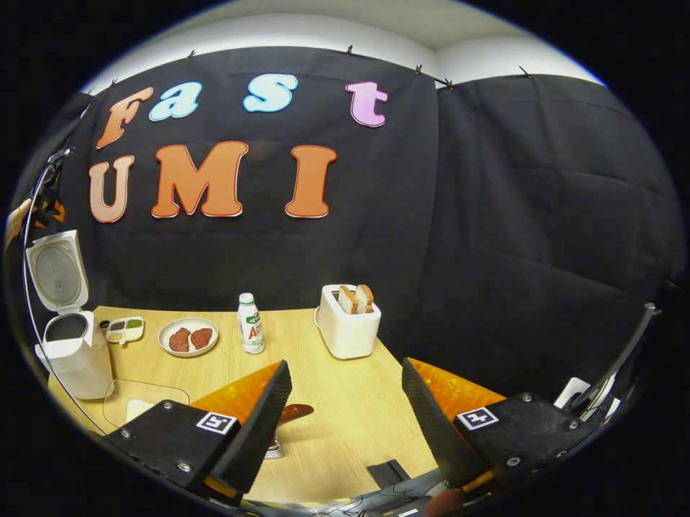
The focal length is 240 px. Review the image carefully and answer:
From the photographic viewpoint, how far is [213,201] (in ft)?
2.167

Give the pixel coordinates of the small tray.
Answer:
(125,330)

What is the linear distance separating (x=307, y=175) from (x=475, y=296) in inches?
29.87

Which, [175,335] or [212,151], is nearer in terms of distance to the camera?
[175,335]

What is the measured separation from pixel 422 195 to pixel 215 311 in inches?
37.91

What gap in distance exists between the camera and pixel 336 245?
0.852 m

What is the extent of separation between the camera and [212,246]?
0.712 m

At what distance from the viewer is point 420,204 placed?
2.933 feet

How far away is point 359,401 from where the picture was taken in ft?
1.336

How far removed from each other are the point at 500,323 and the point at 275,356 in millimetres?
717

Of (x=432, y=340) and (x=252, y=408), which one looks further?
(x=432, y=340)

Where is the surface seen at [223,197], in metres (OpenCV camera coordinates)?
(-0.404, -0.233, 0.669)

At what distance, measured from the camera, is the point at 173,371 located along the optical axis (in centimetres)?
38.9

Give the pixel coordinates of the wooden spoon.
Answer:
[292, 414]

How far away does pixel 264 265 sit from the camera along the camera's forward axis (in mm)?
795

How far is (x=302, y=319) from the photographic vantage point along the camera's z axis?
760 mm

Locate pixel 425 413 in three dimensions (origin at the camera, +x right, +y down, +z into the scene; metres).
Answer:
(0.041, 0.088, 0.085)

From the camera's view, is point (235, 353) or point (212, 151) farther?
point (212, 151)

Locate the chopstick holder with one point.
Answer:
(273, 451)

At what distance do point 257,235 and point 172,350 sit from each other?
51.4 cm
